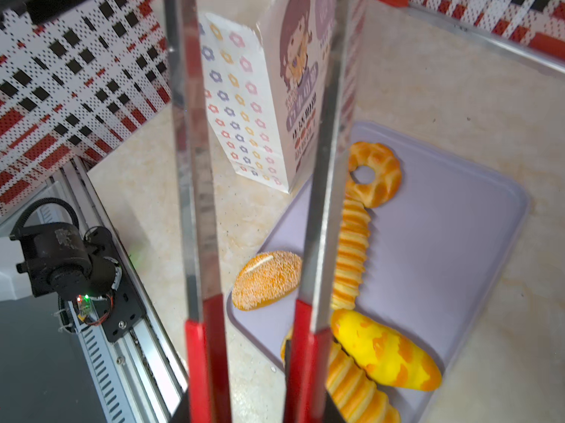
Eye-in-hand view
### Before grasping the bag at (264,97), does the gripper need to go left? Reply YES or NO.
NO

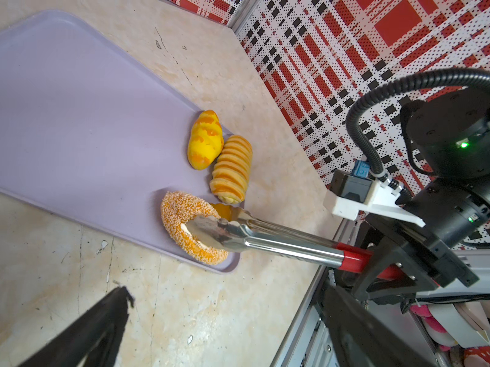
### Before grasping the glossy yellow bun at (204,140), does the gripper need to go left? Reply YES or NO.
YES

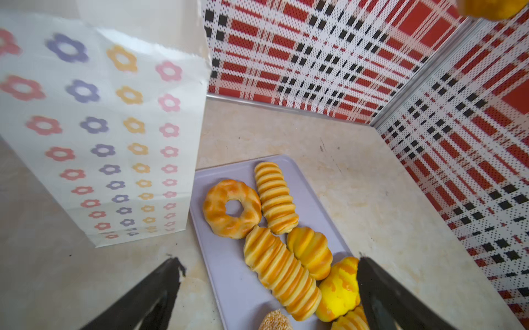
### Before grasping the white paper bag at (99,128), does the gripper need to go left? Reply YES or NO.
YES

